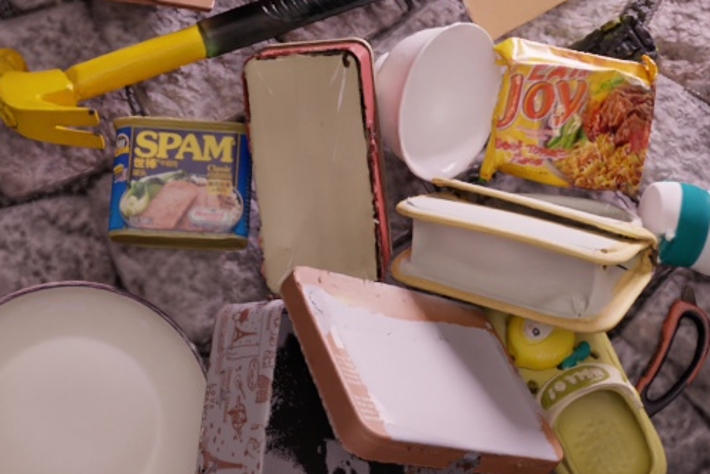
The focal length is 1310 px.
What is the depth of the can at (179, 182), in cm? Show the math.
Edges: (111, 182), (250, 182)
Physical size ≈ 9.8 cm
Size in the image = 250 − 111 = 139 px
Depth = focal length × physical size ÷ size in the image = 1310 × 9.8 ÷ 139 = 92.4 cm
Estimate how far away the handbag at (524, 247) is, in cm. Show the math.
Edges: (397, 211), (653, 276)
Physical size ≈ 18.5 cm
Size in the image = √((653 − 397)² + (276 − 211)²) = 264 px
Depth = focal length × physical size ÷ size in the image = 1310 × 18.5 ÷ 264 = 91.8 cm
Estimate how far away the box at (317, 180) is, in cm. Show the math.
Edges: (307, 41), (330, 271)
Physical size ≈ 15.7 cm
Size in the image = √((330 − 307)² + (271 − 41)²) = 231 px
Depth = focal length × physical size ÷ size in the image = 1310 × 15.7 ÷ 231 = 89.0 cm
